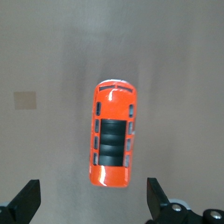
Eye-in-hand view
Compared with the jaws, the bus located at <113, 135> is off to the right.
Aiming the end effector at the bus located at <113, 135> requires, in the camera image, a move up.
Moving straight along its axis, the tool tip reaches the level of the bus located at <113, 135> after 2.9 cm.
